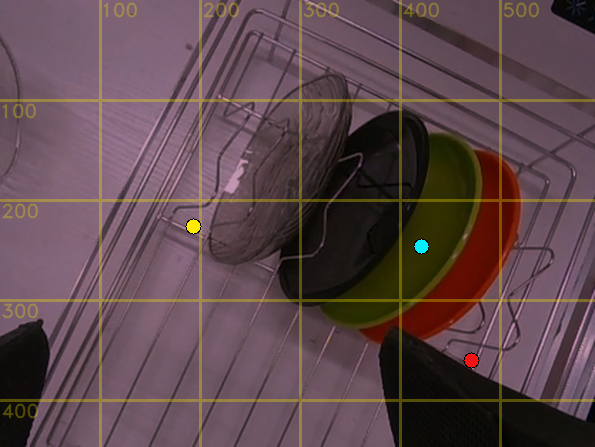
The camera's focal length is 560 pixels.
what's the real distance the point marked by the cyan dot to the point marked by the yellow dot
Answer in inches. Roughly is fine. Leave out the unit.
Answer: 7
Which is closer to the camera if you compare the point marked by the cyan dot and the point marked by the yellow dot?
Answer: point marked by the cyan dot
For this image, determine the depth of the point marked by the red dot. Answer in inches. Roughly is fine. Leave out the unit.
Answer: 19
